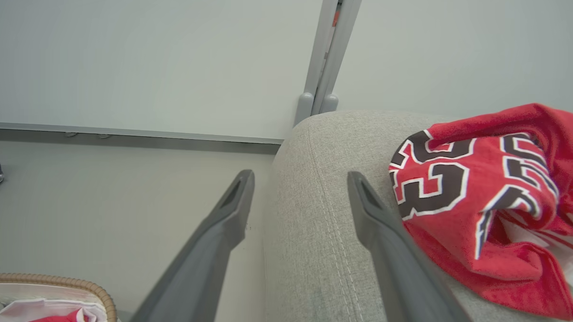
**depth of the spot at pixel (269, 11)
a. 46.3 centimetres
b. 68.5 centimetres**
a.

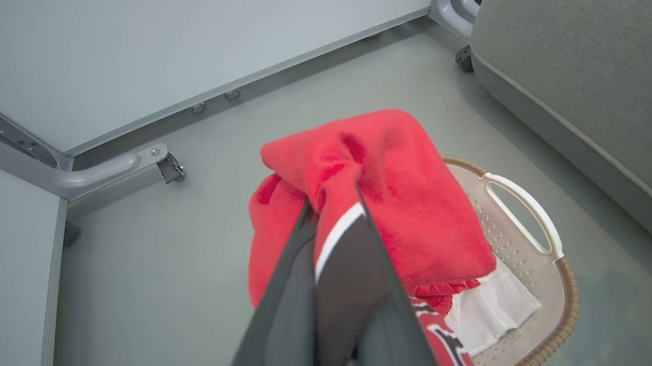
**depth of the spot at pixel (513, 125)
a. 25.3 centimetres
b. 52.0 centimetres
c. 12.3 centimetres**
b.

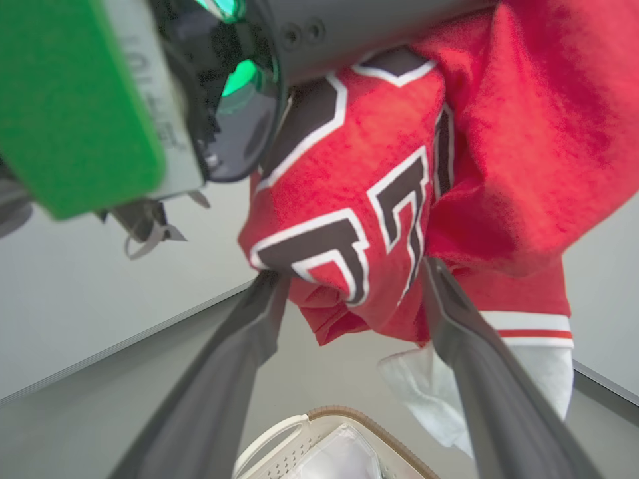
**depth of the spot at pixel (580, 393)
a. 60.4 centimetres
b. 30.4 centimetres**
a.

